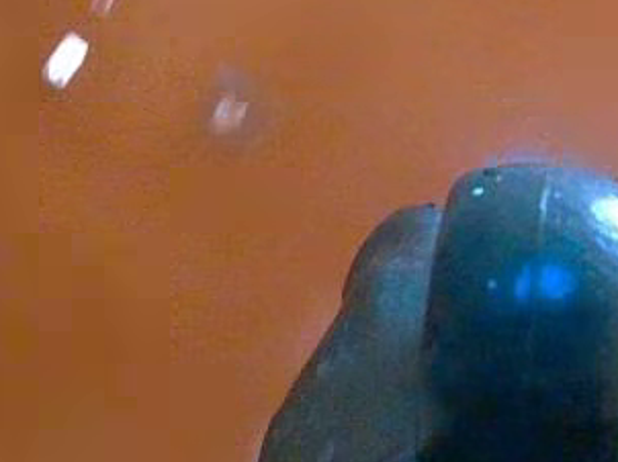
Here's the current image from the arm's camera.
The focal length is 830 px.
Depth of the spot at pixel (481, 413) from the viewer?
5.7 centimetres
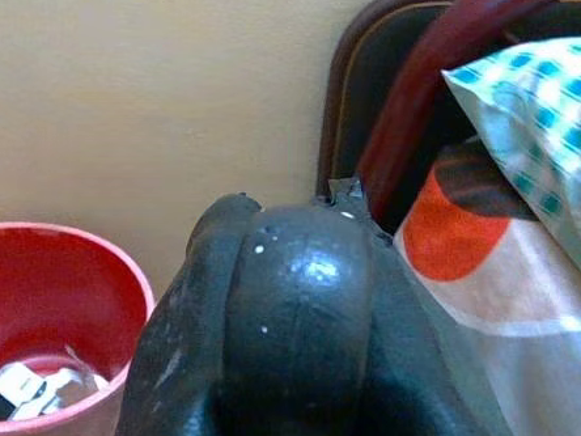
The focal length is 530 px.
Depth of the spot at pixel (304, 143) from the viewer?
65.4 centimetres
